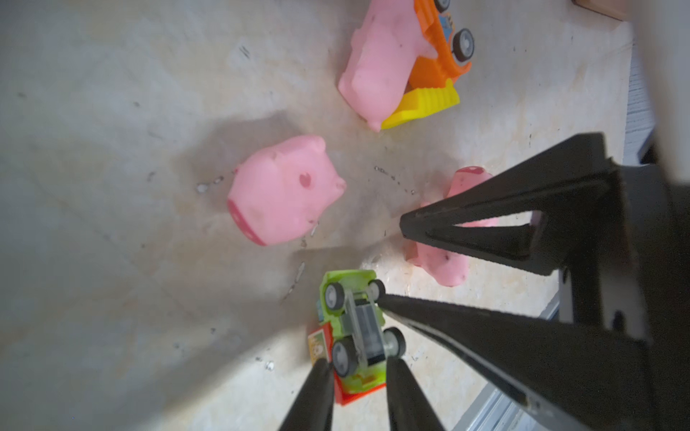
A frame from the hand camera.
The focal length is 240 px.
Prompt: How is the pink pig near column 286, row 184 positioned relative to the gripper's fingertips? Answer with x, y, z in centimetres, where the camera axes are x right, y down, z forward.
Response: (-2.1, -6.2, -1.5)

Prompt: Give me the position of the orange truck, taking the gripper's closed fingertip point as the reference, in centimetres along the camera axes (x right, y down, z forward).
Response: (4.9, -12.9, 1.9)

